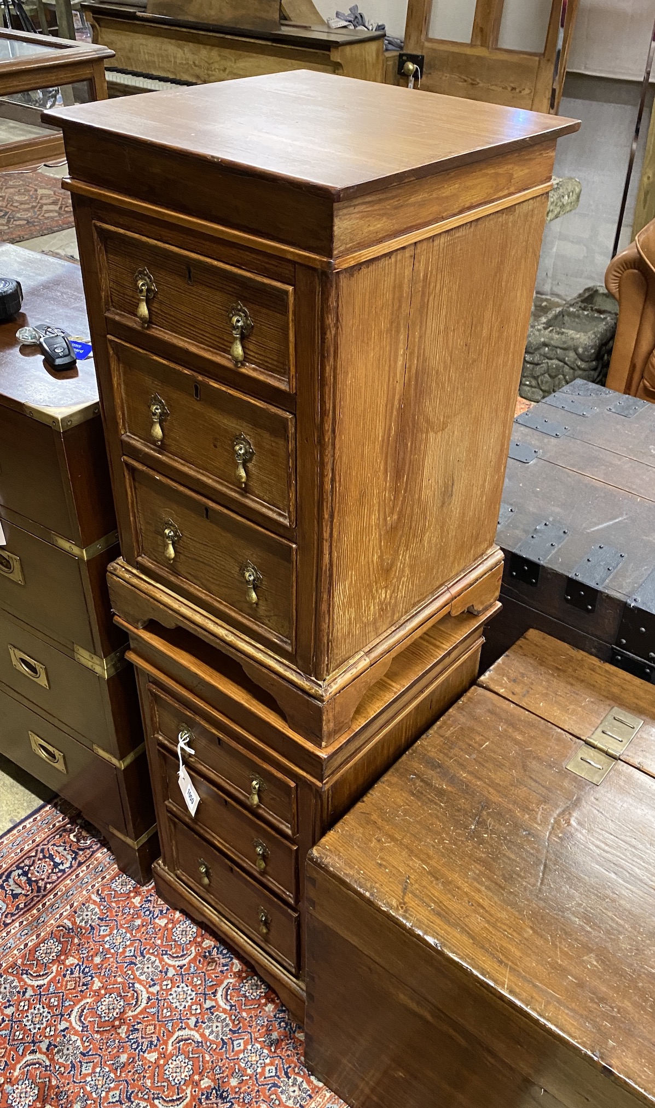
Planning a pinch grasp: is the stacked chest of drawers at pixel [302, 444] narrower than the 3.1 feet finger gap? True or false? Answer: true
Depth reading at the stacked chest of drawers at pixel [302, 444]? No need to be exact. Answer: It's 4 feet away.
